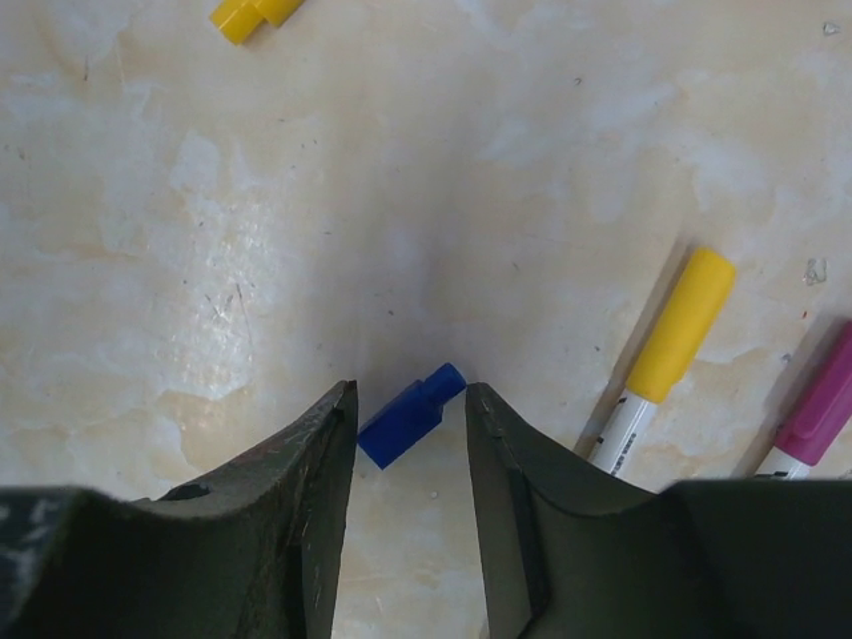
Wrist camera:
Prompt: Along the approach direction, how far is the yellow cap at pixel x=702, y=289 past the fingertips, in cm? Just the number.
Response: 1.3

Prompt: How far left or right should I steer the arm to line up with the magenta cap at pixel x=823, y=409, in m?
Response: right 0.108

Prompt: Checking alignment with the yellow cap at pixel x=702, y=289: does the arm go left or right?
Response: right

